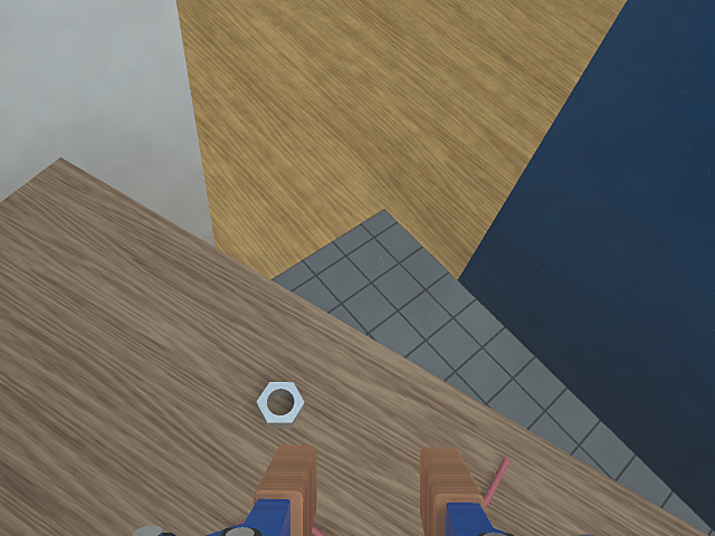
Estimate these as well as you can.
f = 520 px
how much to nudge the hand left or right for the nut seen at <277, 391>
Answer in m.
For the nut seen at <277, 391>: 0.058 m to the left.
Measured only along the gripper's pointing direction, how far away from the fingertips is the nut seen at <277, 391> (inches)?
7.7 in more.
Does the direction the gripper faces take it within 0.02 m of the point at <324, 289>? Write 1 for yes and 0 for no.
0
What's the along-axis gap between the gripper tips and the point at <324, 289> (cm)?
25.2 cm along the approach axis.
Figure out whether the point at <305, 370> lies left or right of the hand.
The answer is left.
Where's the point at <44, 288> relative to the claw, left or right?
Hmm, left.
